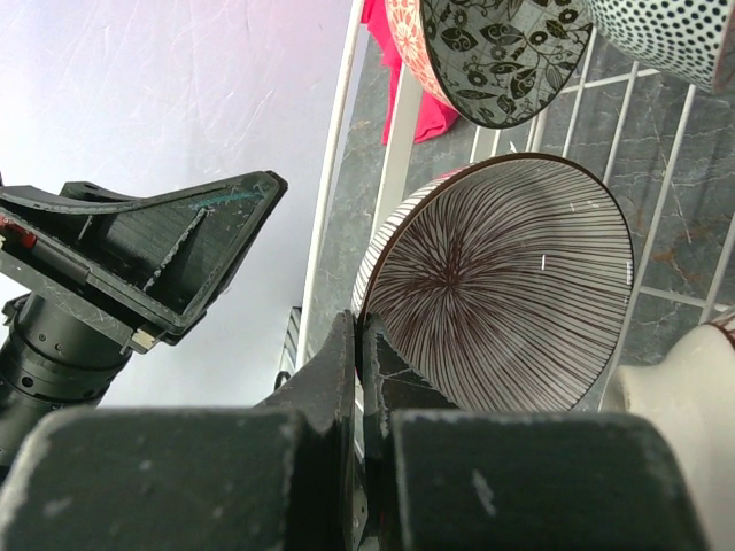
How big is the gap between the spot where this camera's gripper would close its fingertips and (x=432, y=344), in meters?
0.039

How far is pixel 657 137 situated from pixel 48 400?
0.328 m

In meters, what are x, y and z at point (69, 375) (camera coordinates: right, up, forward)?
(-0.150, -0.050, 0.224)

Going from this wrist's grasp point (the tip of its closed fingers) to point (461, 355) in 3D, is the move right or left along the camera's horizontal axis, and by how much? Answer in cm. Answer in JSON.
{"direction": "right", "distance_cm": 3.9}

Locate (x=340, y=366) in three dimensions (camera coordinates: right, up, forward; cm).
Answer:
(-0.6, -1.9, 9.7)

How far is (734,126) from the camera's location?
0.601ft

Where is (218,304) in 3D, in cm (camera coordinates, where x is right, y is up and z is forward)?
(-24.0, -4.5, 72.4)

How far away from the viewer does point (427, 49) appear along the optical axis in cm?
15.8

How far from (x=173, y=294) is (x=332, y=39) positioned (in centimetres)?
54.6

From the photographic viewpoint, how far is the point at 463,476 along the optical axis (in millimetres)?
31

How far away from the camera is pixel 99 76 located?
55.4 centimetres

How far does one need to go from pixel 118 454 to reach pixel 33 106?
2.221 ft

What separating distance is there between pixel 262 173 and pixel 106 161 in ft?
1.618

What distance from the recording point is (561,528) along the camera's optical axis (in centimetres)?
2.9

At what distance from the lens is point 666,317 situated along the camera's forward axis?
0.200m

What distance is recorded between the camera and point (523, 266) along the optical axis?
0.176 m

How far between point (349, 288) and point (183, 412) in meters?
0.514

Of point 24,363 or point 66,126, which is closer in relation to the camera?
point 24,363

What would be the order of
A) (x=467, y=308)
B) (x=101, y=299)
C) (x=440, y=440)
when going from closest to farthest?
(x=440, y=440)
(x=467, y=308)
(x=101, y=299)

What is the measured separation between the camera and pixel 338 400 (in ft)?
0.261

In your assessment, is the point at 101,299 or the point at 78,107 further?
the point at 78,107

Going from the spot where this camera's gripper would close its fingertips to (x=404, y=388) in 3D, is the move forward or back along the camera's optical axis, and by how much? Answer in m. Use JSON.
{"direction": "back", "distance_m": 0.064}

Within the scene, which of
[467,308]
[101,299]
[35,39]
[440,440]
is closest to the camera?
[440,440]

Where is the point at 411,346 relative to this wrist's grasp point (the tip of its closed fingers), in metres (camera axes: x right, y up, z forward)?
(0.019, -0.009, 0.021)

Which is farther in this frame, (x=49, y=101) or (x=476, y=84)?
(x=49, y=101)

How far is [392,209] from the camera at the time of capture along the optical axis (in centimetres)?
23.6

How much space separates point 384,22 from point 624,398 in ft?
1.747
